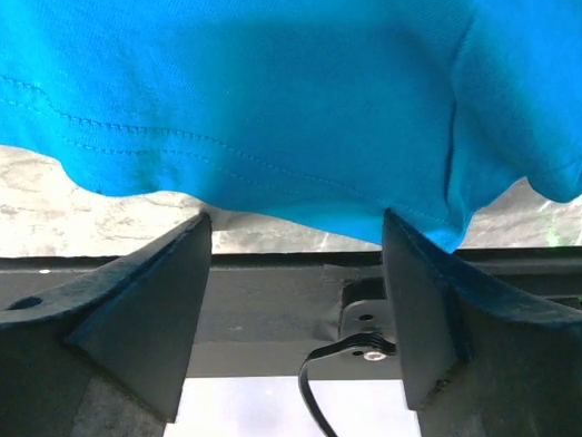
[request] How far do I shift left or right to line up with the cloth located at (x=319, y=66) (centimeters)?
[reply] 0.8 centimetres right
[request] Depth reading at the cloth (centimeters)?
[reply] Approx. 10.5 centimetres
